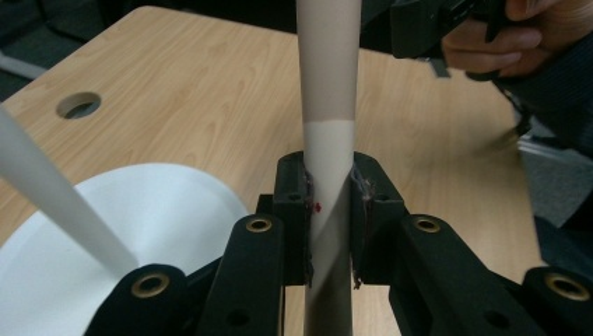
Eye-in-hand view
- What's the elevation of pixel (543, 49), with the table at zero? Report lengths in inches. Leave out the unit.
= 6.0
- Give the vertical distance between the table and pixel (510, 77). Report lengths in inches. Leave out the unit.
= 4.9
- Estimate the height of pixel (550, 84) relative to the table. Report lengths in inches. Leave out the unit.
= 5.2
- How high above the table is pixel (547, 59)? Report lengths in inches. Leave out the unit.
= 5.7
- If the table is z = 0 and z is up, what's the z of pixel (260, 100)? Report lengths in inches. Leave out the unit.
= 0.0
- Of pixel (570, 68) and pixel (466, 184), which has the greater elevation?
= pixel (570, 68)
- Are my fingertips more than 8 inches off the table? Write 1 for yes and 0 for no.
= 0.
